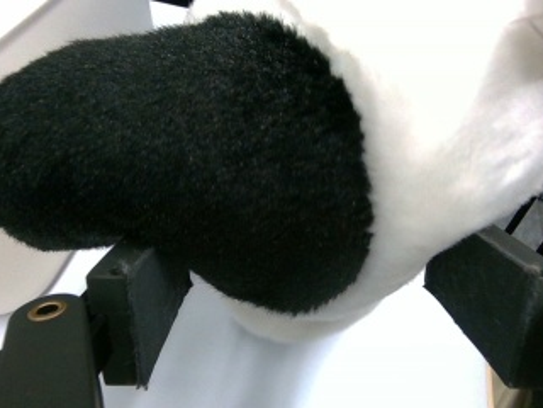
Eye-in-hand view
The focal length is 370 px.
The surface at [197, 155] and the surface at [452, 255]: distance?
approx. 6.6 cm
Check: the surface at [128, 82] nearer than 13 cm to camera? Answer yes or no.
yes
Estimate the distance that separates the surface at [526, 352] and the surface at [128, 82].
approx. 8.7 cm
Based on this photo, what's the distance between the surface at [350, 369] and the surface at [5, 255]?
approx. 20.3 cm
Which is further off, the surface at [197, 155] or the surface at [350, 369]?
the surface at [350, 369]
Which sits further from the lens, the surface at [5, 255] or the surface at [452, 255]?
the surface at [5, 255]
